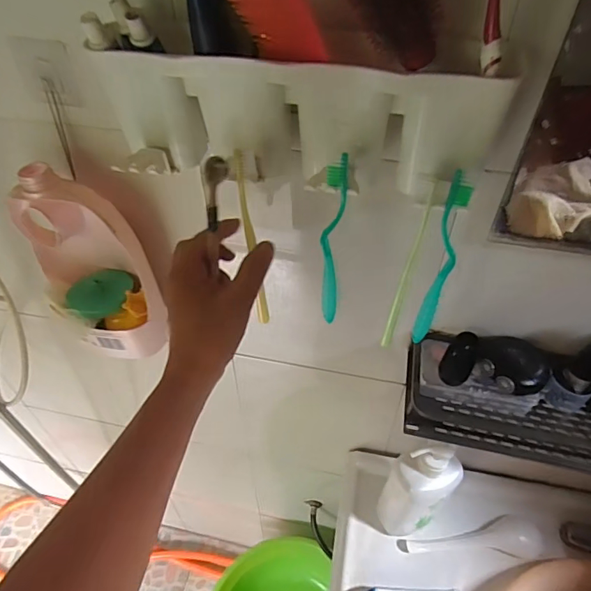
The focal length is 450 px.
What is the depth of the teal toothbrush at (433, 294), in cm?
37.0
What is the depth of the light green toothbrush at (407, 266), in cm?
37.8
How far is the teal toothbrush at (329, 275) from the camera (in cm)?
38.4
